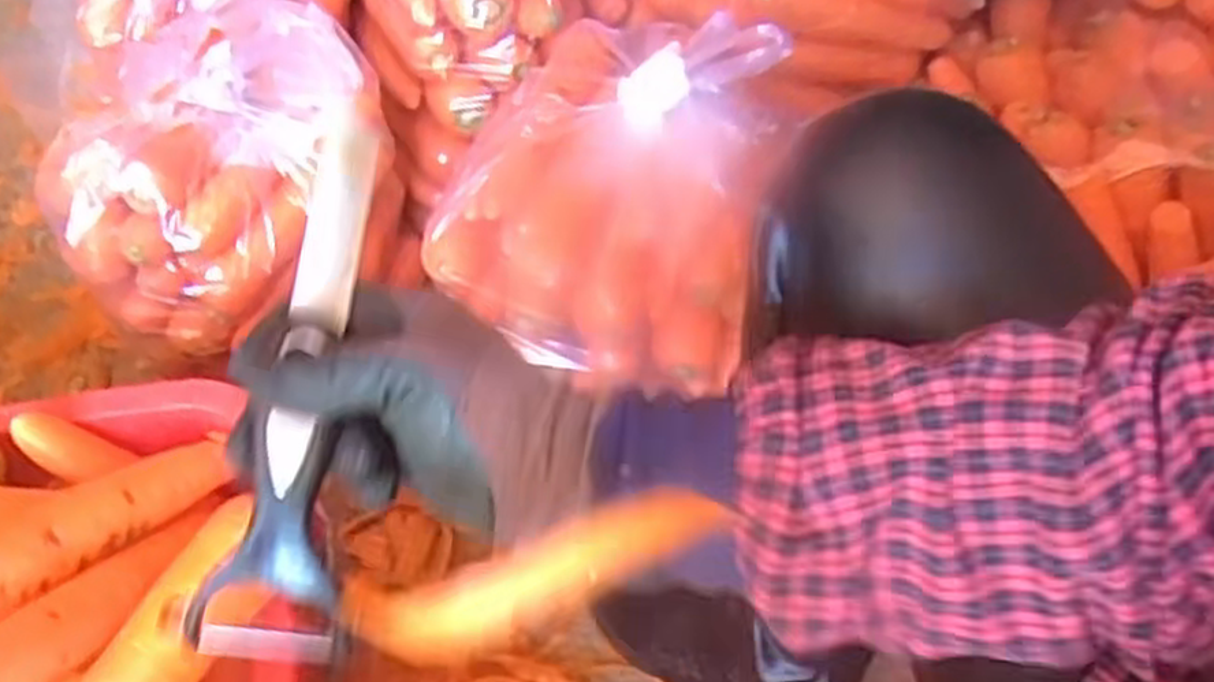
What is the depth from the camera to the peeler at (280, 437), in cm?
40.4
